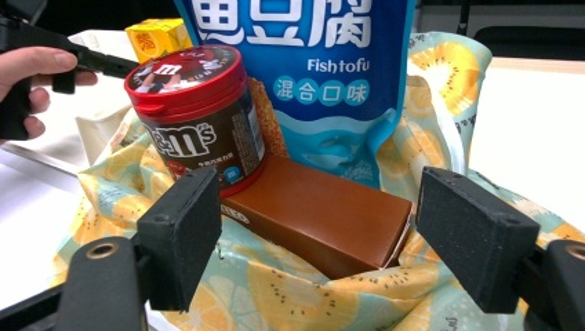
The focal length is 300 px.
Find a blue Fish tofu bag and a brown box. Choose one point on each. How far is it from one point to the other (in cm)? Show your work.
Blue Fish tofu bag: at (304, 62), depth ≈ 17.6 cm
Brown box: at (324, 213), depth ≈ 16.9 cm
Gap in the image plane ≈ 8.8 cm
Depth gap = 17.6 − 16.9 = 0.7 cm
Total distance = √(gap in the image plane² + depth gap²) = √(8.8² + 0.7²) = 8.8 cm
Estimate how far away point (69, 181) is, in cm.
30.8
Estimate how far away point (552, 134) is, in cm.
27.8
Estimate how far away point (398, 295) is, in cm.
12.8
